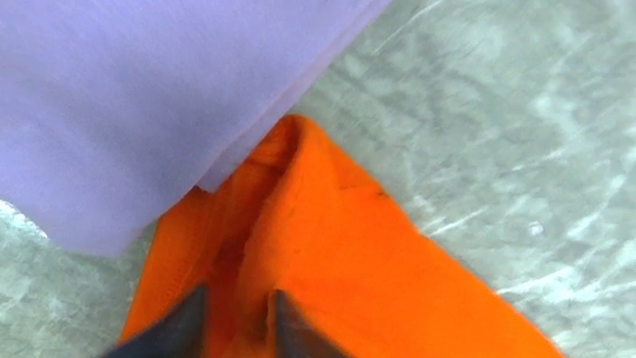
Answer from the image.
Question: When the lavender shirt seen at <85, 87> is dragged toward the photo's centre, which side of it trails, left or right?
Answer: Left.

Question: For the quickest grab of the lavender shirt seen at <85, 87>, should the gripper parked at the right or left edge of the picture be used?
Answer: Left.

